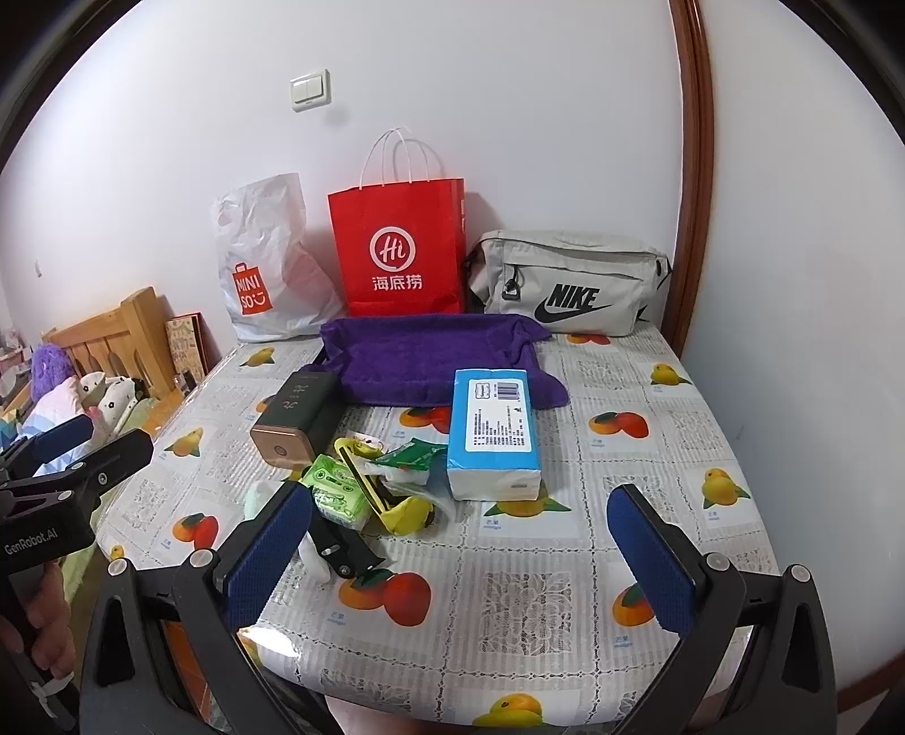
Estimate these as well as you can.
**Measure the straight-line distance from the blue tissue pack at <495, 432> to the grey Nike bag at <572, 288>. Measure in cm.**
Approx. 35.2 centimeters

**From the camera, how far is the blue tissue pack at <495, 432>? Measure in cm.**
Approx. 34.8 centimeters

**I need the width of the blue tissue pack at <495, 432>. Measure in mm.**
Approx. 88 millimeters

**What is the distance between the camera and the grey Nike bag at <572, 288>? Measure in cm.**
Approx. 57.3 centimeters

